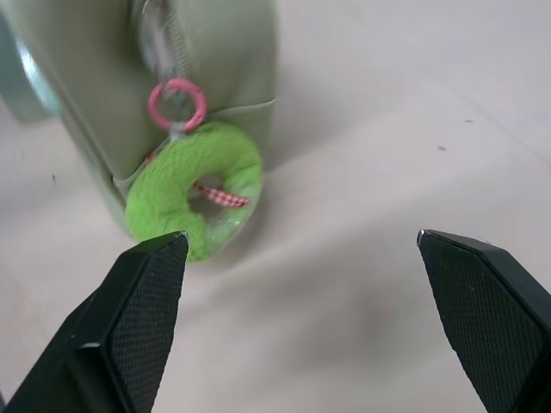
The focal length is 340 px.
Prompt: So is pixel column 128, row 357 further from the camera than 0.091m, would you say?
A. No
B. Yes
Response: A. No

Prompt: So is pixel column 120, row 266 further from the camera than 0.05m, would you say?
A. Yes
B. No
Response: A. Yes

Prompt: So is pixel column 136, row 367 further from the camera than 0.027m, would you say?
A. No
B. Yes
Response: B. Yes

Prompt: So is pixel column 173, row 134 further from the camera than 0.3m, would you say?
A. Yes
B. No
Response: B. No

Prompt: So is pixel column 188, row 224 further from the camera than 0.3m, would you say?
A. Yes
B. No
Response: B. No

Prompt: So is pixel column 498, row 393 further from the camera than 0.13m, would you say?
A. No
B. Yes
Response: A. No

